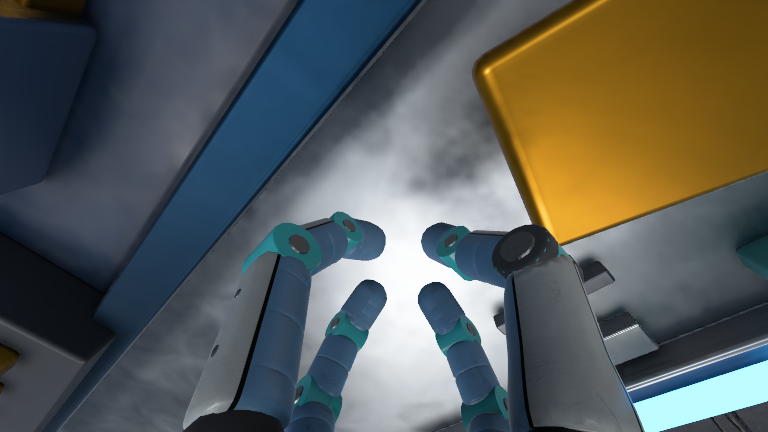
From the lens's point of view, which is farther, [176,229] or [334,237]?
[176,229]

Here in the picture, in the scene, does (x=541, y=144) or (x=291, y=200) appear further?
(x=291, y=200)

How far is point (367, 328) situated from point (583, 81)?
4.83 inches

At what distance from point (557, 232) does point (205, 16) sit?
0.561 ft

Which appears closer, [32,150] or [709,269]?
[32,150]

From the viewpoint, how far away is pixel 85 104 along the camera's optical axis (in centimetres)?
13.5

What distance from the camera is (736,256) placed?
19.0cm

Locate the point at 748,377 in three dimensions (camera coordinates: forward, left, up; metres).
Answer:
(0.198, -0.255, -0.113)

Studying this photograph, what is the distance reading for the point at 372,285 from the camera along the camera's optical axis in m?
0.12

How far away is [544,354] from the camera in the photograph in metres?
0.05

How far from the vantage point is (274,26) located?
114 mm

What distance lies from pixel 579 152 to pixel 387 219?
12.1cm

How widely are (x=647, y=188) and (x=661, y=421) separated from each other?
23.9 centimetres

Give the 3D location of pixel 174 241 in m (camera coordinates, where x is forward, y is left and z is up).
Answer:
(0.147, 0.109, -0.013)

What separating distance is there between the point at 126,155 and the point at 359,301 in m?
0.14

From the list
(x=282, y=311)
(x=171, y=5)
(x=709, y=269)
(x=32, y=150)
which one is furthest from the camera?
(x=709, y=269)

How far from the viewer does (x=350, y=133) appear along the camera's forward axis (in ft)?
0.57

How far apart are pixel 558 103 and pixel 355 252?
8.9 centimetres

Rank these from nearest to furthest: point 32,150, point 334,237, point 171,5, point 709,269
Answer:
point 334,237, point 171,5, point 32,150, point 709,269

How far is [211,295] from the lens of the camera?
25.4cm

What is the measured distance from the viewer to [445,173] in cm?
18.2

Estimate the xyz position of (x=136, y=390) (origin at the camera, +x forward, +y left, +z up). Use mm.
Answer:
(343, 300, -212)

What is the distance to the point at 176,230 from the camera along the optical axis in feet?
0.47
